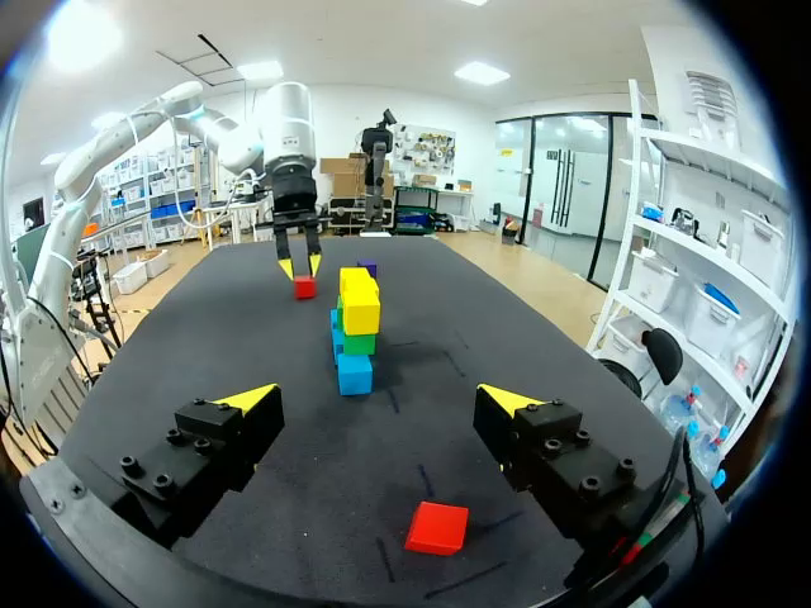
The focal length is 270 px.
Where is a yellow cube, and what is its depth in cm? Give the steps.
Pixel: (361, 303)
Edge pixels: (344, 308), (379, 308)
Apparent size = 379 - 344 = 35 px
True size ≈ 3.0 cm
Depth = focal length · true size / apparent size = 270 · 3.0 / 35 = 23.1 cm
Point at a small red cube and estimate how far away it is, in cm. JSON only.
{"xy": [302, 284], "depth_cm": 41.4}
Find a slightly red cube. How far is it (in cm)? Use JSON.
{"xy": [432, 516], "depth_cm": 11.5}
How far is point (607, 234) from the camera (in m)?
2.491
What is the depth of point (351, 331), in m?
0.235
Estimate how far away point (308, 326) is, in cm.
34.8
